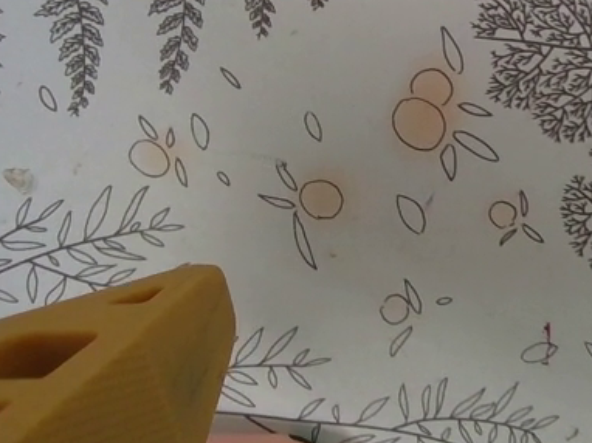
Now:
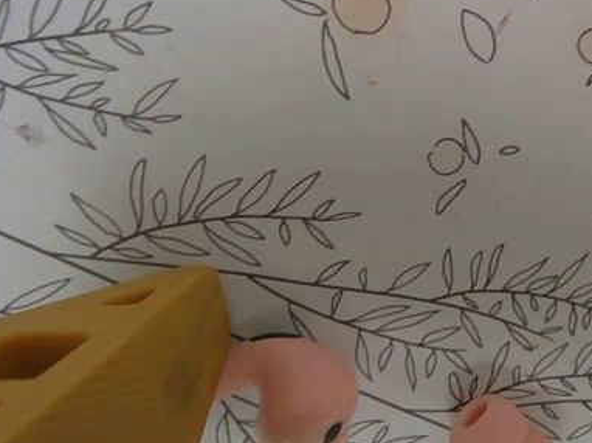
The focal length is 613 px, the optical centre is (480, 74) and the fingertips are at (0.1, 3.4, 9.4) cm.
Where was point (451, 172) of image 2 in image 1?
[400, 321]
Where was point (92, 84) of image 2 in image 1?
[127, 271]
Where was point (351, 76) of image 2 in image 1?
[316, 251]
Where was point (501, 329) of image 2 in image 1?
out of view
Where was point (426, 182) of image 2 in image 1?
[380, 330]
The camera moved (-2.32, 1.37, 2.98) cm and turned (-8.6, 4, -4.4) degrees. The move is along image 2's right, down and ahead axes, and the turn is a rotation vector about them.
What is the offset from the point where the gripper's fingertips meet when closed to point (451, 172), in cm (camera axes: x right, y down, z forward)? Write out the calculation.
Same point in image 1: (400, 321)
Lens distortion: small
Corrected for the turn = (400, 321) rotated by (8.6, -4, 4.4) degrees = (346, 214)
Disparity in x = 346 - 451 = -105 px
Pixels from centre = 346 - 480 = -134 px
Depth = (focal length * move right - pixels from centre * move ahead) / disparity = (613 * (-2.32) - (-134) * 2.98) / (-105) = (-1422.16 - (-399.32)) / (-105) = -1022.84 / (-105) = 9.7 cm
Right of the camera = (x - centre x) * depth / focal length = (451 - 480) * 9.7 / 613 = -0.5 cm
Down from the camera = (y - centre y) * depth / focal length = (172 - 74) * 9.7 / 613 = 1.6 cm
From the fingertips = (right, down, depth) - fingertips = (-0.5, 1.6, 9.7) - (0.1, 3.4, 9.4) = (-0.6, -1.8, 0.3) cm
Would closing now pinch that exact spot? maybe
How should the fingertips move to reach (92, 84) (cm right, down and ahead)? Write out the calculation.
Same point in image 1: (127, 271)
Lens distortion: small
Corrected for the turn = (127, 271) rotated by (8.6, -4, 4.4) degrees = (70, 151)
Disparity in y = 151 - 84 = 67 px
Pixels from centre = 151 - 74 = 77 px
Depth = (focal length * move down - pixels from centre * move ahead) / disparity = (613 * 1.37 - 77 * 2.98) / 67 = (839.81 - 229.46) / 67 = 610.35 / 67 = 9.1 cm
Right of the camera = (x - centre x) * depth / focal length = (92 - 480) * 9.1 / 613 = -5.8 cm
Down from the camera = (y - centre y) * depth / focal length = (84 - 74) * 9.1 / 613 = 0.1 cm
From the fingertips = (right, down, depth) - fingertips = (-5.8, 0.1, 9.1) - (0.1, 3.4, 9.4) = (-5.9, -3.3, -0.3) cm
Would closing now pinch that exact spot? no
